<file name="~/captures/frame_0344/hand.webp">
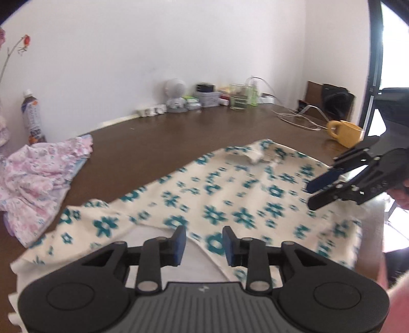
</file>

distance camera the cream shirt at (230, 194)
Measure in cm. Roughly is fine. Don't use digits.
Twenty-eight centimetres
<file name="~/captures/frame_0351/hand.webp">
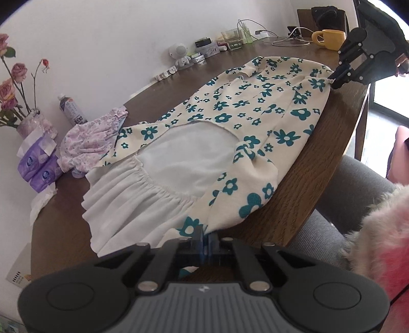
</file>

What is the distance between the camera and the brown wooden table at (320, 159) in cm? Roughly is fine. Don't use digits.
Nineteen centimetres
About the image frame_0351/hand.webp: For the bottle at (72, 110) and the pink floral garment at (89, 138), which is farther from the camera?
The bottle
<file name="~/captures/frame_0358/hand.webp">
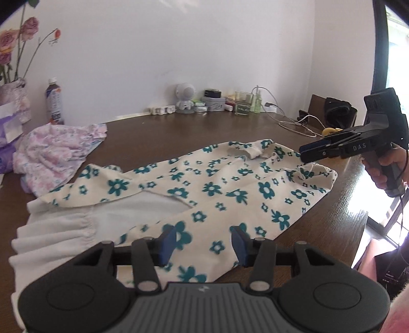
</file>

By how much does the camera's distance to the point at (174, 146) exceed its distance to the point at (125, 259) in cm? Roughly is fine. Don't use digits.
Thirty-six centimetres
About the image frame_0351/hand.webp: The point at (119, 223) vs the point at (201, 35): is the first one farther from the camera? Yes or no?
No
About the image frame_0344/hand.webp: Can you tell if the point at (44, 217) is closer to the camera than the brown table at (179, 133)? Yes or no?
Yes
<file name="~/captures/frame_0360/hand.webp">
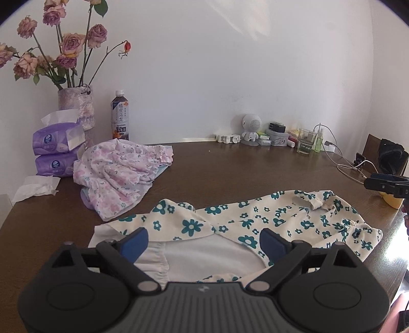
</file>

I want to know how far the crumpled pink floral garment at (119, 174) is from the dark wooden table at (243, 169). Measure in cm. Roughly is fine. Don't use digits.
Thirty-five centimetres
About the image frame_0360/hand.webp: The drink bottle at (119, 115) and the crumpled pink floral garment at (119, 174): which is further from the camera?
The drink bottle
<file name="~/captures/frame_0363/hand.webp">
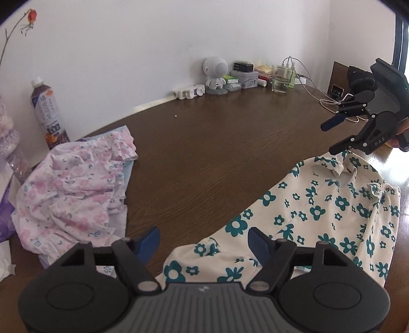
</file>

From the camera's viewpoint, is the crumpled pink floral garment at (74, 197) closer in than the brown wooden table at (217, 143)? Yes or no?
Yes
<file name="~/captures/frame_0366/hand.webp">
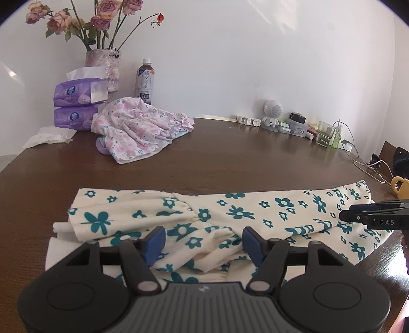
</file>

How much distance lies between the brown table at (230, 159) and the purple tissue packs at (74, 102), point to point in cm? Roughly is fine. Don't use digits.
Forty-two centimetres
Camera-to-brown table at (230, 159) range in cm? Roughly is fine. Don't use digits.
Thirty-nine centimetres
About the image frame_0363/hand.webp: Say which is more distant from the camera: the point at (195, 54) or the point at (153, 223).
The point at (195, 54)
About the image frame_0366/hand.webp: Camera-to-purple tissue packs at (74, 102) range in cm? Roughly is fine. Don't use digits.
Thirty-seven centimetres
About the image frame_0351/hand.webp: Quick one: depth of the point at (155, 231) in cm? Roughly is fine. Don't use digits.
Twenty centimetres
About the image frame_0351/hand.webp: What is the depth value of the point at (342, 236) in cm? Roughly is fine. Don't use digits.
Twenty-six centimetres
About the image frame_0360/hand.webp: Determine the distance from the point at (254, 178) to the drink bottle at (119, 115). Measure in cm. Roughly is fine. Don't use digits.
Forty-seven centimetres
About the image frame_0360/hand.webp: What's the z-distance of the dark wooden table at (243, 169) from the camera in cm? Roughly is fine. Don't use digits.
Fifty-six centimetres
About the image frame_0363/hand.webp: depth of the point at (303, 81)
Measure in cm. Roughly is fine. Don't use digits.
Seventy-eight centimetres
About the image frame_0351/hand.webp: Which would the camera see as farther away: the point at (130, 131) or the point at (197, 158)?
The point at (130, 131)
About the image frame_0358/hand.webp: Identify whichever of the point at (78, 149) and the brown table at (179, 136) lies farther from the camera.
The brown table at (179, 136)
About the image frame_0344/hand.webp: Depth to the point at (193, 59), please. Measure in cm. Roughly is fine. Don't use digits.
Sixty-eight centimetres
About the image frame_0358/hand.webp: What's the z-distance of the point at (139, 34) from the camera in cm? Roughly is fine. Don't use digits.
Fifty-three centimetres
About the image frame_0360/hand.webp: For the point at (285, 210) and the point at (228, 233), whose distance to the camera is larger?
The point at (285, 210)
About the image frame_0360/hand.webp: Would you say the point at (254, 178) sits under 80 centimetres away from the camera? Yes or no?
Yes
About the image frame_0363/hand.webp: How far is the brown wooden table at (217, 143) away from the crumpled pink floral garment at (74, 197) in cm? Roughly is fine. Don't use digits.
Twenty-eight centimetres
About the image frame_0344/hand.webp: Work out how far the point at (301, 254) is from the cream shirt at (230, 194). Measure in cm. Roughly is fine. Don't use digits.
Twenty centimetres
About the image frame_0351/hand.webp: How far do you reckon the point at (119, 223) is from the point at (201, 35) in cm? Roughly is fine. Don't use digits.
One hundred centimetres
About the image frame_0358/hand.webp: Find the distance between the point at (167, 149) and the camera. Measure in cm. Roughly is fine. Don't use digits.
Forty-four centimetres
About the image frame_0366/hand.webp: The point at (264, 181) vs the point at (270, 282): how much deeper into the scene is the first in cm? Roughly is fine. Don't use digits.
Twenty-seven centimetres
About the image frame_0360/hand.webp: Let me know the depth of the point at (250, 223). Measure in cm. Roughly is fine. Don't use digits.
Thirty-three centimetres
